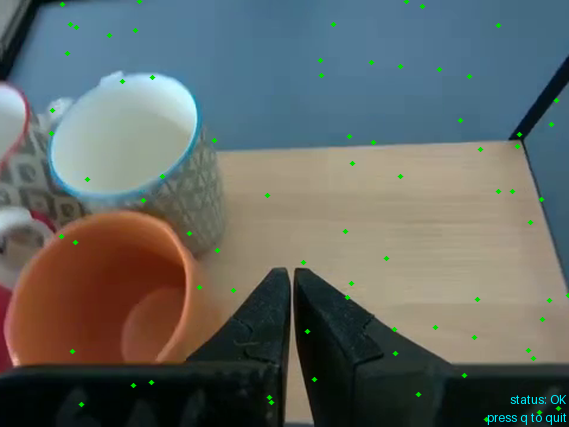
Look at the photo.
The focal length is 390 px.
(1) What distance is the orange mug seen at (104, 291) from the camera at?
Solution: Close to 211 mm.
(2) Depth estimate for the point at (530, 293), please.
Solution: The depth is 240 mm.
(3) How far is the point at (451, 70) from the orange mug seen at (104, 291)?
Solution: It's about 365 mm.
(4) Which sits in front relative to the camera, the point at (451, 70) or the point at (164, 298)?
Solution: The point at (164, 298) sits closer.
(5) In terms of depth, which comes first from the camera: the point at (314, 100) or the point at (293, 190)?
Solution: It looks like the point at (293, 190) is nearer.
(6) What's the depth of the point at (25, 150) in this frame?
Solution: Looks like 203 mm.
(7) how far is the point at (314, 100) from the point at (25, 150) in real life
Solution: Best guess: 265 mm.
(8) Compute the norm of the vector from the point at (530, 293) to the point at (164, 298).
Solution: It's about 226 mm.
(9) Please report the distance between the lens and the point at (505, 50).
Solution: 390 mm or so.
